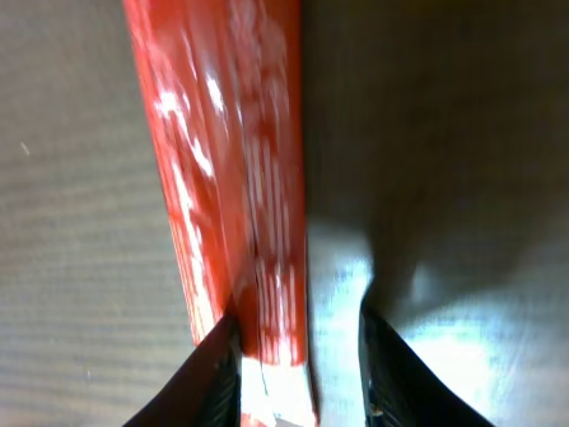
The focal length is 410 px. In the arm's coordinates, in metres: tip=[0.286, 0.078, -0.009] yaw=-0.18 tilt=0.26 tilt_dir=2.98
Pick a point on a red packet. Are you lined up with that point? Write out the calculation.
Red packet: at (213, 17)
Going straight down, the gripper lands at: (291, 340)
Offset right in the picture ≈ -0.013 m
Offset up in the picture ≈ 0.070 m
Picture right, in the arm's axes = (cos(yaw), sin(yaw)) = (cos(-0.18), sin(-0.18)) = (0.984, -0.179)
Picture up, in the arm's axes = (-sin(yaw), cos(yaw)) = (0.179, 0.984)
Move = offset right × picture right + offset up × picture up = -0.013 × (0.984, -0.179) + 0.070 × (0.179, 0.984) = (0.000, 0.071) m
Goal = tip + move = (0.286, 0.078) + (0.000, 0.071) = (0.286, 0.149) m
Distance to move = √(0.000² + 0.071²) = 0.071 m
Lined up (within 0.02 m)? 0.071 ≥ 0.02, so no
